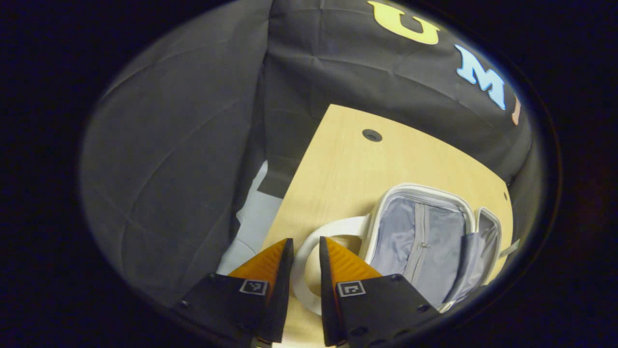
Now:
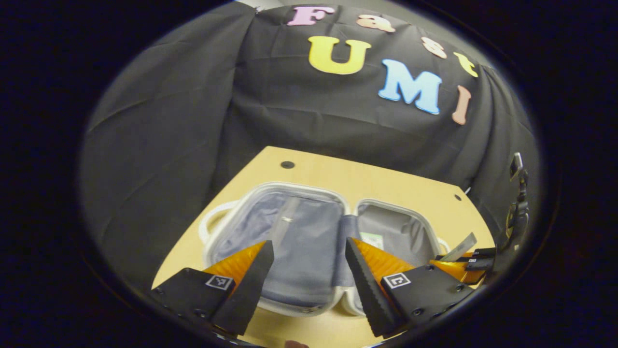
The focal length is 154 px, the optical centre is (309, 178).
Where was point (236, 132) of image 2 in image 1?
[276, 87]
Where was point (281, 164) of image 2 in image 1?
[363, 133]
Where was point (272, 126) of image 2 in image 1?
[327, 78]
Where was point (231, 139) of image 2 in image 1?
[270, 96]
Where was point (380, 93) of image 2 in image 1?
[458, 71]
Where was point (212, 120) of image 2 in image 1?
[243, 74]
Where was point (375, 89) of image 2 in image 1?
[453, 66]
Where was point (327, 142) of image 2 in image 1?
[399, 108]
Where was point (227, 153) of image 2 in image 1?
[265, 113]
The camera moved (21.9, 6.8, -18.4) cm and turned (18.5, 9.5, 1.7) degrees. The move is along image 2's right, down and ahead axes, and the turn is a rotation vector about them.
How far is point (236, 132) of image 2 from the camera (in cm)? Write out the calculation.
Same point in image 1: (276, 87)
Lens distortion: too large to triangulate
Depth by eye ≈ 104.5 cm
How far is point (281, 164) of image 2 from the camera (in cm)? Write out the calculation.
Same point in image 1: (363, 133)
Lens distortion: too large to triangulate
Depth by eye ≈ 66.8 cm
